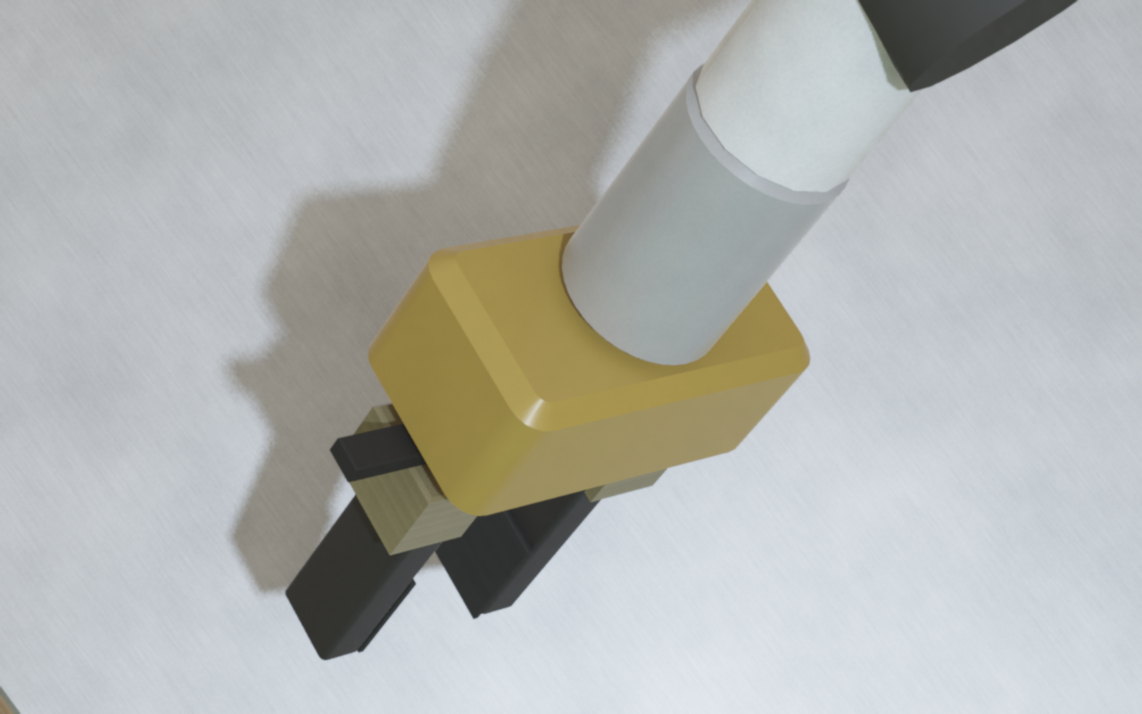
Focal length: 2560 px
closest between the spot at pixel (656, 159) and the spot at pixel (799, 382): The spot at pixel (656, 159).
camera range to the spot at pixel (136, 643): 32.3 inches.
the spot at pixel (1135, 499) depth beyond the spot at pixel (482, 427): 9.7 inches.
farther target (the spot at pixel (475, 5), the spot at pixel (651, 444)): The spot at pixel (475, 5).
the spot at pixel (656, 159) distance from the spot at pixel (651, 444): 3.3 inches.
